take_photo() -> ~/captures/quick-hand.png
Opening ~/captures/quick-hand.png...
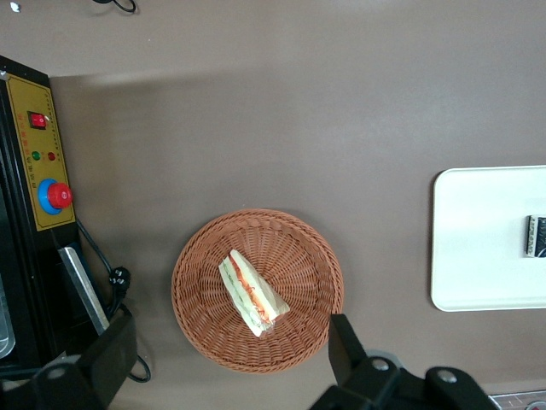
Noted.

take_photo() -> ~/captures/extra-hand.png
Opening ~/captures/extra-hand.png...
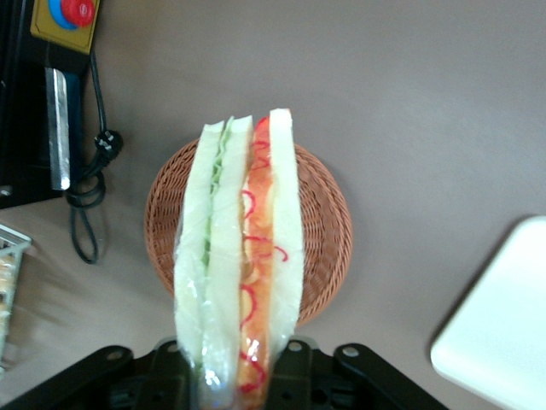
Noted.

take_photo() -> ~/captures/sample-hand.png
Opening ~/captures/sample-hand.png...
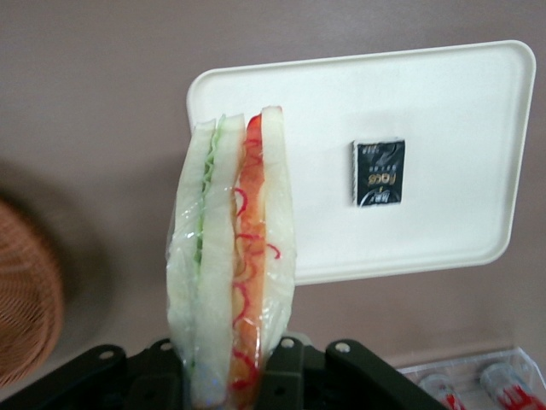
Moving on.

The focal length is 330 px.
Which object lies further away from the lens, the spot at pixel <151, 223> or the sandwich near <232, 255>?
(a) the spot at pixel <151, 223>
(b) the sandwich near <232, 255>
a
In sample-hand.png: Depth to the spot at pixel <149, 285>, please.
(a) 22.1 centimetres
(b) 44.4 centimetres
b
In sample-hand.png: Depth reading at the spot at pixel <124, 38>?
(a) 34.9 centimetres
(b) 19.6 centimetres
a
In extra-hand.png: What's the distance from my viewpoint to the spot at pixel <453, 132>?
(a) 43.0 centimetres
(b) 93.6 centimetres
a
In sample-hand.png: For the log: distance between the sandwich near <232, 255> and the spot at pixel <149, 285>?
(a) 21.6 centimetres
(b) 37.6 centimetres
b
